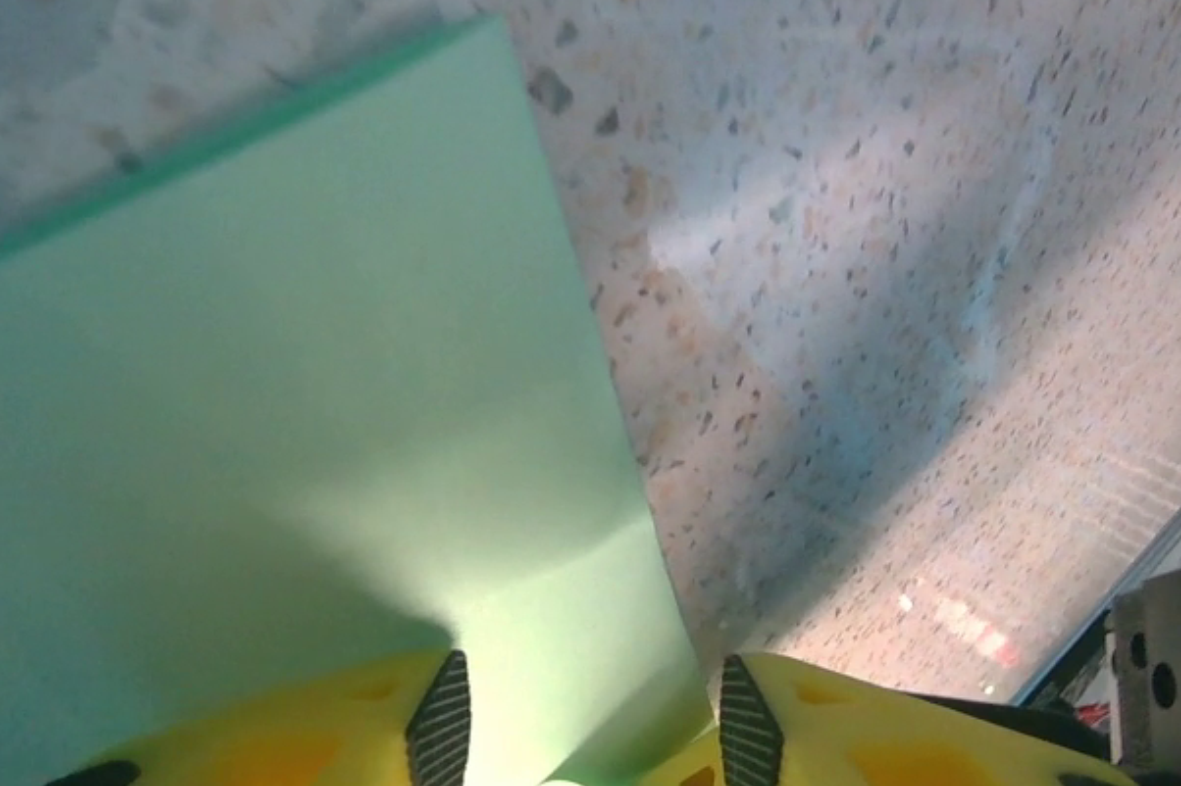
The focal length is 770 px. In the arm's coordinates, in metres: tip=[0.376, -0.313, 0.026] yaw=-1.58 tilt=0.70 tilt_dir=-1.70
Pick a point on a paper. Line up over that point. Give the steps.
Paper: at (291, 424)
Spot straight below the gripper: (531, 620)
Gap right in the picture ≈ -0.024 m
Gap up in the picture ≈ 0.041 m
Picture right, in the arm's axes = (cos(yaw), sin(yaw)) = (cos(-1.58), sin(-1.58)) = (-0.009, -1.000)
Picture up, in the arm's axes = (-sin(yaw), cos(yaw)) = (1.000, -0.009)
Move = gap right × picture right + gap up × picture up = -0.024 × (-0.009, -1.000) + 0.041 × (1.000, -0.009) = (0.041, 0.024) m
Target = tip + move = (0.376, -0.313) + (0.041, 0.024) = (0.417, -0.289) m
Length of the move = √(0.041² + 0.024²) = 0.048 m
Lined up before moving (within 0.02 m)? 0.048 ≥ 0.02, so no
